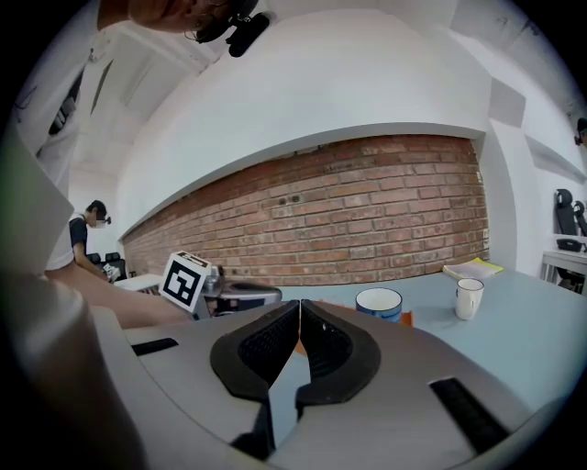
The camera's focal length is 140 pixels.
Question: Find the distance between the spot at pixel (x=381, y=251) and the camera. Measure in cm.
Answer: 56.8cm

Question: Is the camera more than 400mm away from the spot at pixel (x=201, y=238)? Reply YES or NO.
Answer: YES

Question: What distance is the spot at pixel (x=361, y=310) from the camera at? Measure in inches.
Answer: 7.5in

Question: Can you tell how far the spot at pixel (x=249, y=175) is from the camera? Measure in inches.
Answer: 28.4in

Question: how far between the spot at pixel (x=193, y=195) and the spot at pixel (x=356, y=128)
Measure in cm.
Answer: 111.7cm

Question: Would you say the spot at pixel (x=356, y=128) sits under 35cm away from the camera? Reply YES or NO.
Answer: NO

